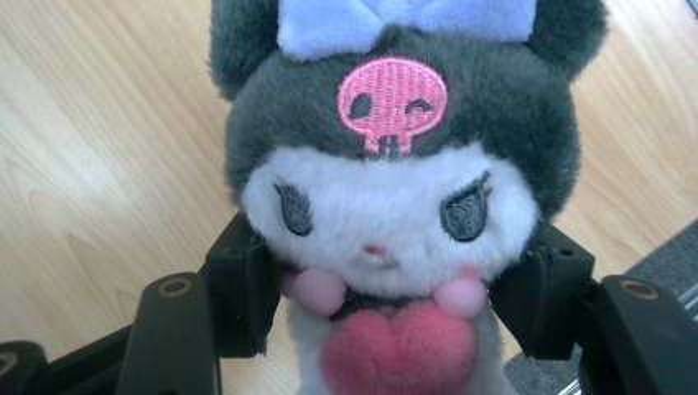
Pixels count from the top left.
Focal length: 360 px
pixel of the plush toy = (387, 204)
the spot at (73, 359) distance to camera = 6.1 centimeters
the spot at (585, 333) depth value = 6.9 centimeters
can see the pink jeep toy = N
